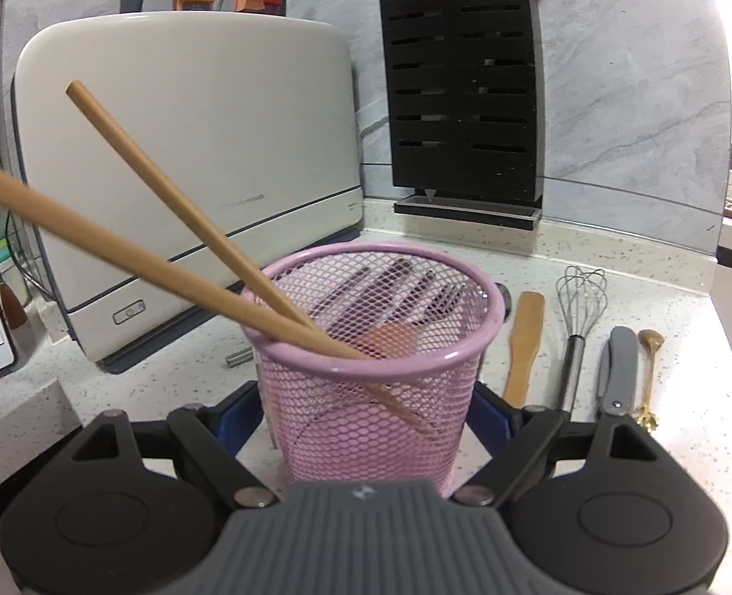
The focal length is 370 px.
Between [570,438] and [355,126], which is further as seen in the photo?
[355,126]

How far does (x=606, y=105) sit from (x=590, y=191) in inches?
3.69

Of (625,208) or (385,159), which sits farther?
(385,159)

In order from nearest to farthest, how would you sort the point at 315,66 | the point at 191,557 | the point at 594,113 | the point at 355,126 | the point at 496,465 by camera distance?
the point at 191,557 → the point at 496,465 → the point at 594,113 → the point at 315,66 → the point at 355,126

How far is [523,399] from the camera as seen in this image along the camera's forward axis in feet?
0.648

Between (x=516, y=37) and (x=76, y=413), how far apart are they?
47.2cm

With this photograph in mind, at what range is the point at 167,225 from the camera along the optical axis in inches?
10.34

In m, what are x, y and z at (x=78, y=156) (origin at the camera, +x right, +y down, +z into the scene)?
(-0.195, -0.096, 0.185)

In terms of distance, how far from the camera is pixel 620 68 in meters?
0.247

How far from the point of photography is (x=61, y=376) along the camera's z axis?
0.791 ft

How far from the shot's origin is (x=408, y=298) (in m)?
0.139

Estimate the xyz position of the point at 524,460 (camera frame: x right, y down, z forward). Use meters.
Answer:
(0.033, 0.034, 0.068)

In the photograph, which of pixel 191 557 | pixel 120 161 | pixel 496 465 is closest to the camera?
pixel 191 557

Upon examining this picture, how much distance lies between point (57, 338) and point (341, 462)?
36.7cm

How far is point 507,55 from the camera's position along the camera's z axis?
268mm

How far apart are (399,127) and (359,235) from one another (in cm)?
15.6

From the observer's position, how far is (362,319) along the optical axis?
0.141 m

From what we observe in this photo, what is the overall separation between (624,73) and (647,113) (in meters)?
0.044

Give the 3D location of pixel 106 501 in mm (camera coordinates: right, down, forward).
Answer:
(-46, 36, 47)

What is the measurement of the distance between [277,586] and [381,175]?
46.6 centimetres

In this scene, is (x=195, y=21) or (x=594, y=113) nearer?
(x=195, y=21)

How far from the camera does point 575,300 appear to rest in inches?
11.49

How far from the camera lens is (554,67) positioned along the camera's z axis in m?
0.287
